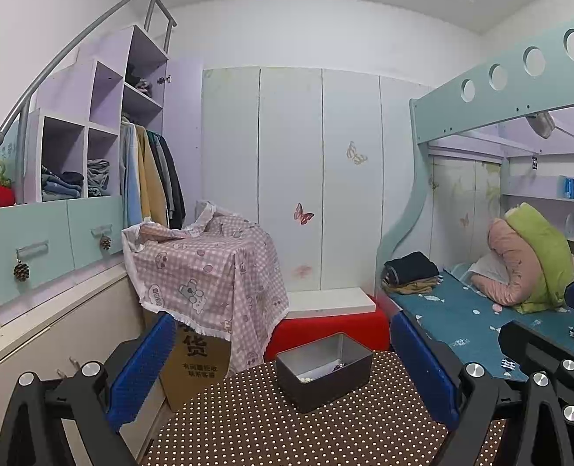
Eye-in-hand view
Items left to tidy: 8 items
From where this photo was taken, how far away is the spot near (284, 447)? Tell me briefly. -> The camera is 28.6cm from the spot near (284, 447).
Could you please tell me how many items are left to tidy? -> 8 items
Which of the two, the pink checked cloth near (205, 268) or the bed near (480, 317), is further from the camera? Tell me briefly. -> the bed
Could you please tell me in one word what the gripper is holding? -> Nothing
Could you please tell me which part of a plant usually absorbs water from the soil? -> The roots
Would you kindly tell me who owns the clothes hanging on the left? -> I'm afraid the photo can't tell me who owns those clothes.
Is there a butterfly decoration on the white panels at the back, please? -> Yes, there is.
